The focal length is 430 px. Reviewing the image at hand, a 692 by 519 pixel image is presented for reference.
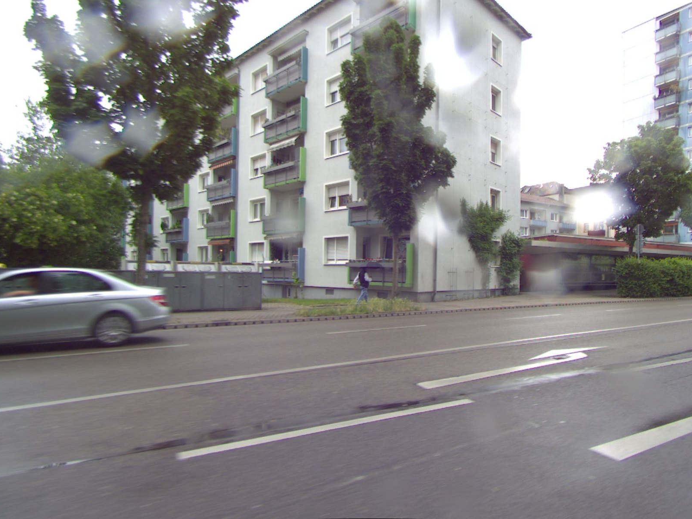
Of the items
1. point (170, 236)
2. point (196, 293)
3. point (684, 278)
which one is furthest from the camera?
point (170, 236)

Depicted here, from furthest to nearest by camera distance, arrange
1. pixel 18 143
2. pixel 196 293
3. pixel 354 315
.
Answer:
pixel 18 143, pixel 354 315, pixel 196 293

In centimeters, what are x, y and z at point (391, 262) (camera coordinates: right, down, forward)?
(168, 11, 1551)

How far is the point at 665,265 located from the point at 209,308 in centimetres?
2733

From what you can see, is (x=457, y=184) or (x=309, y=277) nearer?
(x=457, y=184)

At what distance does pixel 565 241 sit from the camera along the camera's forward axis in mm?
24822

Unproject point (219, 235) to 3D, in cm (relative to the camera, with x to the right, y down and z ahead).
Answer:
(-910, -168, 3141)

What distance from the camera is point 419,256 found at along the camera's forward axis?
18.7 metres

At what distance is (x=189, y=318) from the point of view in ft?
28.7

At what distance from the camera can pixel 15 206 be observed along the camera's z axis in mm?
17848

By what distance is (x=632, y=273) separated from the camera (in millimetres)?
23669

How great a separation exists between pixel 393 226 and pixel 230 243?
20756mm

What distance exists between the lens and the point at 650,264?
78.3 feet

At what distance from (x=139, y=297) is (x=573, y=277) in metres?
28.2

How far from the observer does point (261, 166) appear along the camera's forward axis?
26.4m

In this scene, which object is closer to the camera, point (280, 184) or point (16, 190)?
point (16, 190)

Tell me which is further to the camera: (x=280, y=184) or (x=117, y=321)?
(x=280, y=184)

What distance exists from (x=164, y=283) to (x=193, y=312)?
0.76 m

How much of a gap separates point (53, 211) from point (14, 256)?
2.34 m

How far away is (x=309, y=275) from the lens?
2393 centimetres

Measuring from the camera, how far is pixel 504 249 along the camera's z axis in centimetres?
2370

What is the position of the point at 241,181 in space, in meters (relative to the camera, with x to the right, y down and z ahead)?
(-7.13, -5.11, 29.66)

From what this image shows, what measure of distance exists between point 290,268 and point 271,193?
546cm
